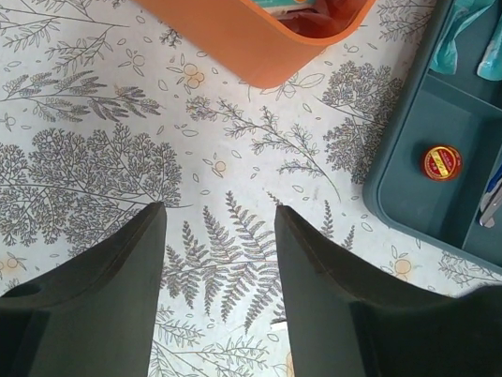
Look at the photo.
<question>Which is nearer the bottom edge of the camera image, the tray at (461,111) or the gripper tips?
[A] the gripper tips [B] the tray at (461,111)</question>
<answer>[A]</answer>
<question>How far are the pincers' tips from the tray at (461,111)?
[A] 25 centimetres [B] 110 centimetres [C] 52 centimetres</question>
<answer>[A]</answer>
